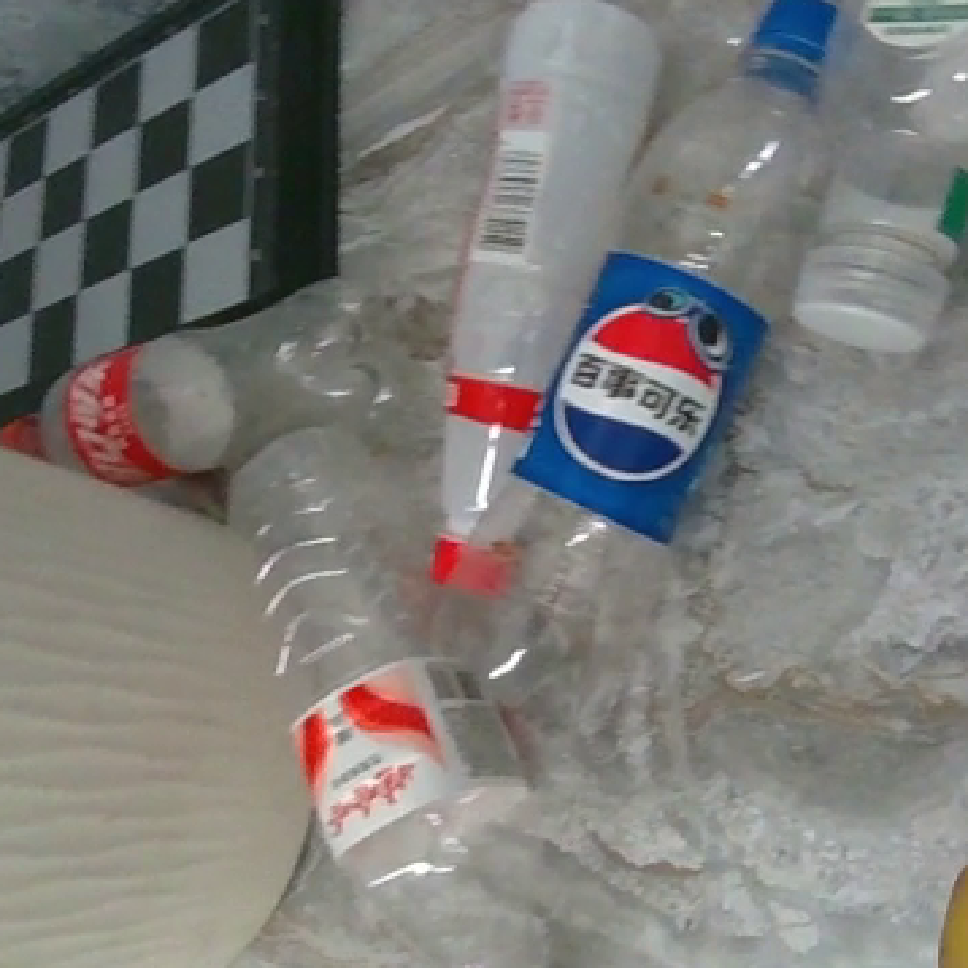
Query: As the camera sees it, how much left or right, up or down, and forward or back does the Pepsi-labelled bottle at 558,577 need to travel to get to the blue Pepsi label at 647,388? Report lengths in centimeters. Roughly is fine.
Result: 2 cm to the right, 6 cm up, 7 cm back
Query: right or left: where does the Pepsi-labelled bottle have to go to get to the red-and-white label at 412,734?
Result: left
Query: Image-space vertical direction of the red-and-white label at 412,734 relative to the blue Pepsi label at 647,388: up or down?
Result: down
